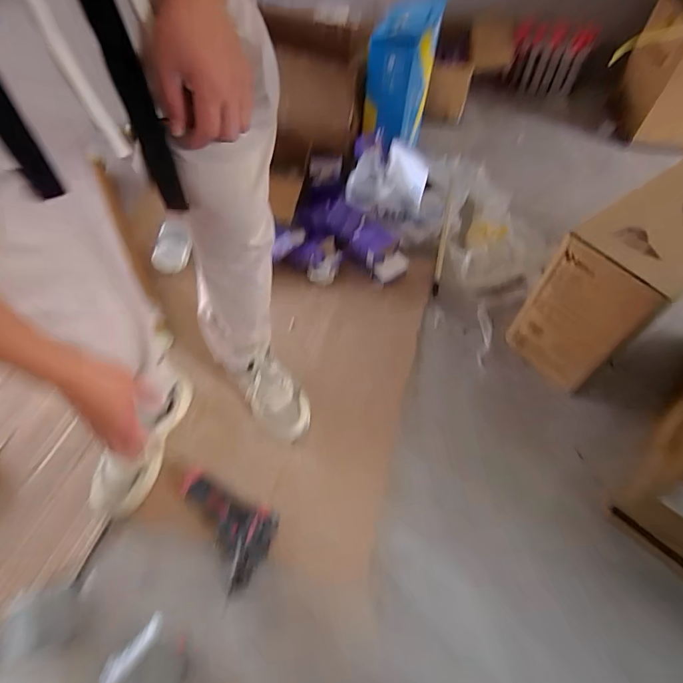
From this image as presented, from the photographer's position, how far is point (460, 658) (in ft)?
2.253

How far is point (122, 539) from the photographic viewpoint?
2.534 feet

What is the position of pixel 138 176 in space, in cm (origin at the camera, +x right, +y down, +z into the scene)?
(-66.4, -53.8, 136.5)

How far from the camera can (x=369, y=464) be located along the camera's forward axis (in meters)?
0.854

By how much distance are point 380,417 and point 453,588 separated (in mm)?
346

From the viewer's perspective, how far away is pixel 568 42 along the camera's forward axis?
5.294 ft

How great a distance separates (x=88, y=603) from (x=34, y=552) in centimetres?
14.8

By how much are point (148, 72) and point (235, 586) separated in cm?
75.5

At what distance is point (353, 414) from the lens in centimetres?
92.2

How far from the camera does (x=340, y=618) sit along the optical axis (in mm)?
727

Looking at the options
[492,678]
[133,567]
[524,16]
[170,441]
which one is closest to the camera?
[492,678]

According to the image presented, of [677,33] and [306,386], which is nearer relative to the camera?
[306,386]

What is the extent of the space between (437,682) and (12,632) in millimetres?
683

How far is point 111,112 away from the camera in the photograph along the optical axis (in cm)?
43.6

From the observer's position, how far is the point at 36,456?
0.858 meters

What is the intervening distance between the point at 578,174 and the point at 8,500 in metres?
2.019

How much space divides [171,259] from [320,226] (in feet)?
1.392

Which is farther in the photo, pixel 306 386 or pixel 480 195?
pixel 480 195

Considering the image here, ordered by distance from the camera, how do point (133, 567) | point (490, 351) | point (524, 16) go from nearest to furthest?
point (133, 567) < point (490, 351) < point (524, 16)

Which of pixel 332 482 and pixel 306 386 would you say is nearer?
pixel 332 482

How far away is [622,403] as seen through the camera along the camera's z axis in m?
1.002

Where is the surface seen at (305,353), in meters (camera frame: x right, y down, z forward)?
(-0.089, 0.030, 1.020)

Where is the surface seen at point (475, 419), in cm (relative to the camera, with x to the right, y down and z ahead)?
(29.8, 17.2, 92.8)
